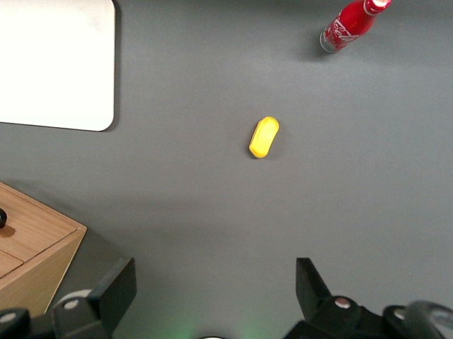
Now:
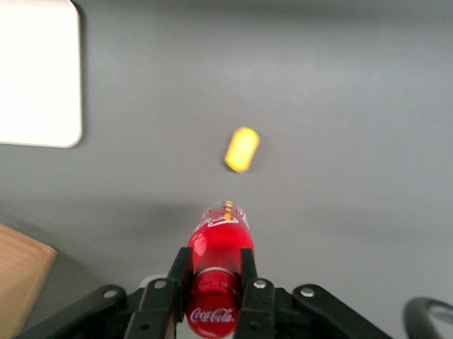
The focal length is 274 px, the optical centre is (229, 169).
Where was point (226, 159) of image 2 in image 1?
[248, 145]
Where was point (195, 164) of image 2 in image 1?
[218, 150]
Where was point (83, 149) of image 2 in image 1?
[114, 133]
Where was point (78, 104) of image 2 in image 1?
[112, 91]
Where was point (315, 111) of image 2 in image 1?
[334, 103]
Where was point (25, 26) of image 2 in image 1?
[68, 20]
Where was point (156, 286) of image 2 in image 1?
on the gripper
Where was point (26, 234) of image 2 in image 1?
[60, 212]
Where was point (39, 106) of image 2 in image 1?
[77, 93]
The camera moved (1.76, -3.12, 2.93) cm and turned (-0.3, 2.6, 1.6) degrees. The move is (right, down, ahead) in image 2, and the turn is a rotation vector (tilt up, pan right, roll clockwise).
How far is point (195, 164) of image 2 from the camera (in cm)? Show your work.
Match in image 1: (218, 150)
Lens distortion: small
Corrected for the turn = (218, 150) rotated by (0.3, -2.6, -1.6) degrees = (205, 149)
Shift in y = 149 - 164 = -15 px
Pixels from centre = 149 - 169 = -20 px
Depth = (focal length · move down - pixels from centre · move ahead) / shift = (274 · (-3.12) - (-20) · 2.93) / (-15) = (-854.88 - (-58.6)) / (-15) = -796.28 / (-15) = 53.1 cm
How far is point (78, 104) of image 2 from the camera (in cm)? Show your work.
Match in image 1: (112, 91)
Lens distortion: small
Corrected for the turn = (112, 91) rotated by (0.3, -2.6, -1.6) degrees = (95, 91)
Shift in x = 95 - 78 = 17 px
Pixels from centre = 95 - 229 = -134 px
Depth = (focal length · move right - pixels from centre · move ahead) / shift = (274 · 1.76 - (-134) · 2.93) / 17 = (482.24 - (-392.62)) / 17 = 874.86 / 17 = 51.5 cm
